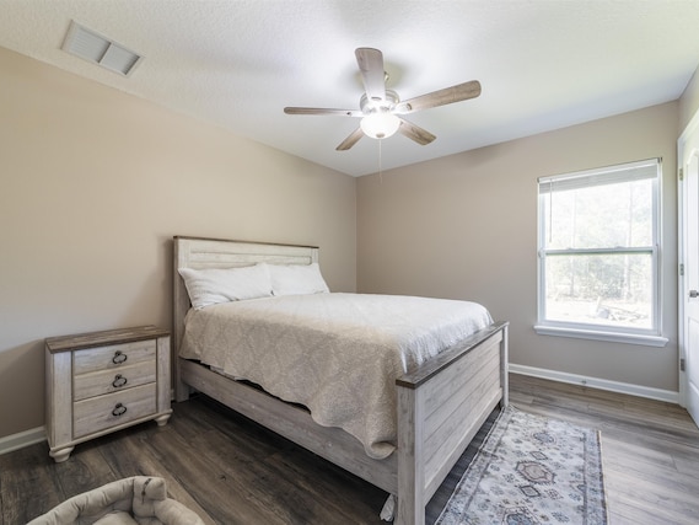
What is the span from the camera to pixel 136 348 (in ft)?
6.96

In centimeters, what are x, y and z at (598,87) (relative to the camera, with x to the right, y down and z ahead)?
(193, -135, 233)

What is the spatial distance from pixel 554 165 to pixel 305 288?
2855 mm

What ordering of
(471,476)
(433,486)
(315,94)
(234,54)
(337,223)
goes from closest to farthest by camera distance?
1. (433,486)
2. (471,476)
3. (234,54)
4. (315,94)
5. (337,223)

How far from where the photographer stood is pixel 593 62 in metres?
2.04

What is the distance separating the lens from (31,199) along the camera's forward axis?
202cm

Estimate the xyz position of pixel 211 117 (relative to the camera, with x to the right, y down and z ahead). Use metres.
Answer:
(-1.28, -1.35, 2.85)

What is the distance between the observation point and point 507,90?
2.37 m

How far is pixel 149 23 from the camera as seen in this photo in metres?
1.73

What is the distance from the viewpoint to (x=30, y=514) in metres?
1.42

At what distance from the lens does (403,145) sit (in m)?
3.48

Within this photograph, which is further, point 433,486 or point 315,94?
point 315,94

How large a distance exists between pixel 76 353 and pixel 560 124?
433 cm

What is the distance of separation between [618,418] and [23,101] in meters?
4.71

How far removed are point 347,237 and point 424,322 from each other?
299 cm

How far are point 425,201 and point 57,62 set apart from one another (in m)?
3.55

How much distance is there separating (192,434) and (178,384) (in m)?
0.64

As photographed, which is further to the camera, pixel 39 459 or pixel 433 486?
pixel 39 459

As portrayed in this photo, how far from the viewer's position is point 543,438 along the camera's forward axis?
6.58 feet

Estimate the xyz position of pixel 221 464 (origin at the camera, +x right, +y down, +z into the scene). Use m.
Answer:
(-0.74, 1.17, 1.77)

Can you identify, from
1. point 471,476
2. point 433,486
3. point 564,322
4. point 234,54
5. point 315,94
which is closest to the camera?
point 433,486

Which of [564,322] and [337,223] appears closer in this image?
[564,322]

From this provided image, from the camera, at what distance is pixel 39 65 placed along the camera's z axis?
2.06 metres
